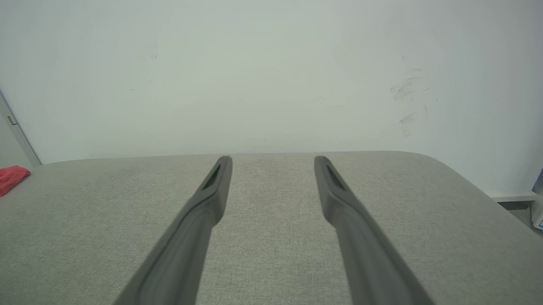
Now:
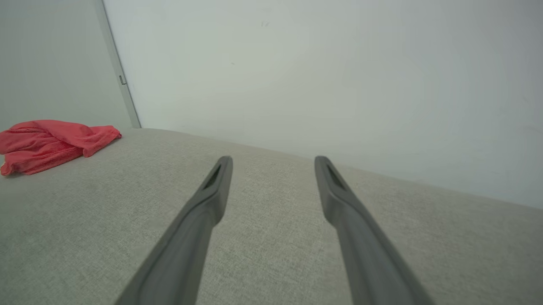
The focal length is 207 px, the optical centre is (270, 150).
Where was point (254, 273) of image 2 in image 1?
[163, 219]
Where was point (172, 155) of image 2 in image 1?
[88, 175]
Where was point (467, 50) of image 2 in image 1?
[292, 65]
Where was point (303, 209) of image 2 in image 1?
[196, 182]
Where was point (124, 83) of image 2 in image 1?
[15, 123]
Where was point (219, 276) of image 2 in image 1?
[141, 226]
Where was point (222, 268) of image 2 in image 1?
[143, 222]
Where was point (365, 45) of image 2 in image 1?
[232, 67]
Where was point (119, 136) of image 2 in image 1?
[28, 173]
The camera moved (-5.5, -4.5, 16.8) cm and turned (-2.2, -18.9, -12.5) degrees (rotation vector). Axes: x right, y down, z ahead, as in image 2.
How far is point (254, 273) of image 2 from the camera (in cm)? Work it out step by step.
In image 1: (163, 219)
Lens distortion: small
Corrected for the turn = (163, 219) rotated by (2.2, 18.9, 12.5) degrees = (230, 188)
Parallax in y = 188 - 273 = -85 px
Pixels from centre = 188 - 150 = 38 px
Depth = (focal length · move down - pixels from centre · move ahead) / parallax = (207 · (-4.5) - 38 · 16.8) / (-85) = (-931.5 - 638.4) / (-85) = -1569.9 / (-85) = 18.5 cm
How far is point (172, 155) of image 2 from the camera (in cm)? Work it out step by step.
In image 1: (88, 175)
Lens distortion: too large to triangulate
Depth by eye ≈ 40.1 cm
